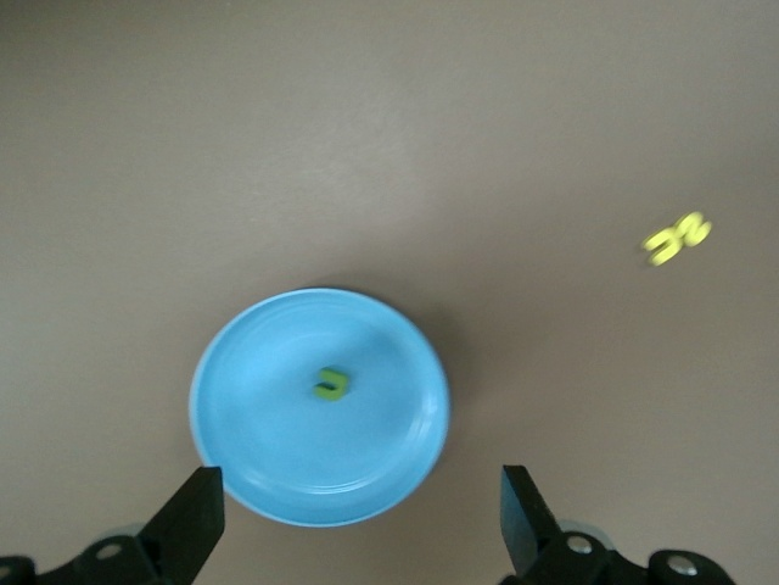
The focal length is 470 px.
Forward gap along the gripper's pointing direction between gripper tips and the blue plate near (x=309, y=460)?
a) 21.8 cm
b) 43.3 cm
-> a)
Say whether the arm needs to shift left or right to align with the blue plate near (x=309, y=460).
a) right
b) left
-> b)
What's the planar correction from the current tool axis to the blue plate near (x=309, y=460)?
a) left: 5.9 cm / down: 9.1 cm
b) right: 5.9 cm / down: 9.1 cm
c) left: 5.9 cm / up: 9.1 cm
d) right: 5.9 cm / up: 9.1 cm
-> a)
